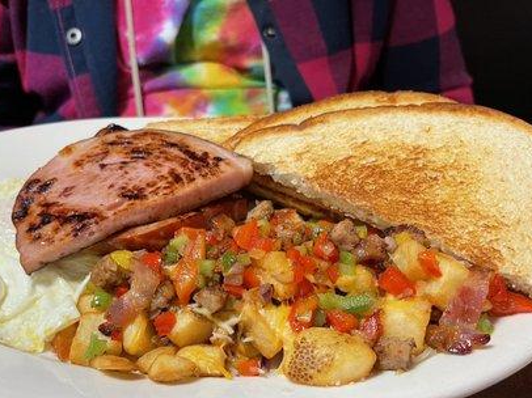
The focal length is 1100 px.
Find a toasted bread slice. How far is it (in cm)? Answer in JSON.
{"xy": [338, 106], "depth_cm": 50.6}
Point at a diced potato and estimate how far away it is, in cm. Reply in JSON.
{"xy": [328, 358], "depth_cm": 36.1}
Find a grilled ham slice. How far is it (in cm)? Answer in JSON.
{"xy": [117, 189], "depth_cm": 41.0}
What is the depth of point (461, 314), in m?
0.380
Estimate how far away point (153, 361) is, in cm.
37.0
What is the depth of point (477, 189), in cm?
42.9
